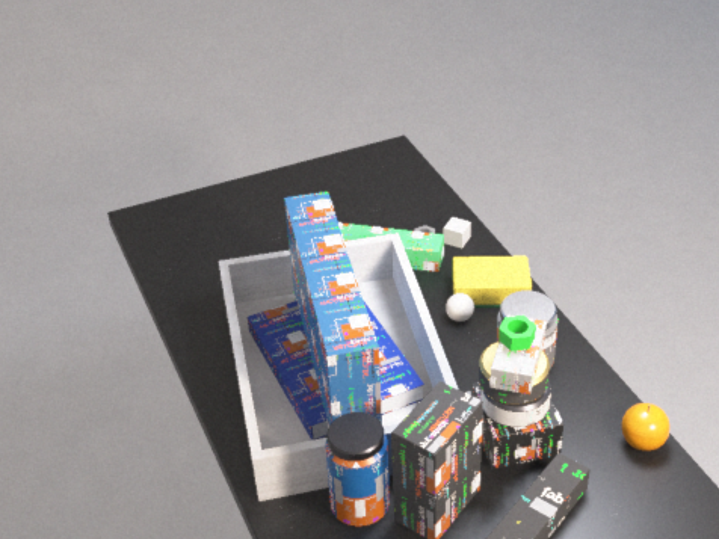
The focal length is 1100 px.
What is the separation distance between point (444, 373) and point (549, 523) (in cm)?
23.5

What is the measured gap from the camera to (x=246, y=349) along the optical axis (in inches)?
60.72

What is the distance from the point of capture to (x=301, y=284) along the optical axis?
4.761ft

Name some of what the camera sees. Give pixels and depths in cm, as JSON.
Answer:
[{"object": "nut", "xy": [517, 338], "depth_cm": 127.7}, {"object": "box", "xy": [437, 461], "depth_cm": 118.9}, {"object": "sponge", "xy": [490, 278], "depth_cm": 158.0}, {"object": "block", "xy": [456, 233], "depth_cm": 168.8}]

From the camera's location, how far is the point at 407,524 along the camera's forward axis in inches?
50.80

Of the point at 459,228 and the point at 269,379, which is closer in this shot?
the point at 269,379

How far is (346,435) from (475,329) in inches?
14.81

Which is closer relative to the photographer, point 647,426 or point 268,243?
point 647,426

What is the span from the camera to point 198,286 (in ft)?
5.44

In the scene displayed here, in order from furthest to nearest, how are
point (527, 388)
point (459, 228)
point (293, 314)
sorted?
point (459, 228), point (293, 314), point (527, 388)

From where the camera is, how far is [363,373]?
50.60 inches

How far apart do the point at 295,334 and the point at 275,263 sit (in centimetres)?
12.4

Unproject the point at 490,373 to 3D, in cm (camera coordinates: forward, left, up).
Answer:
(130.6, -15.5, -12.4)

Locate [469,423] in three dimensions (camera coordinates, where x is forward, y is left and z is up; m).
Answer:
(1.226, -0.122, -0.172)

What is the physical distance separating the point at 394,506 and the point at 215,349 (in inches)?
15.50

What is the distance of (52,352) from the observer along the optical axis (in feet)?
9.47

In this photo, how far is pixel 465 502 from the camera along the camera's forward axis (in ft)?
4.29

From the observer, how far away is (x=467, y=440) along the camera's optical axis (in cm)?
124.0
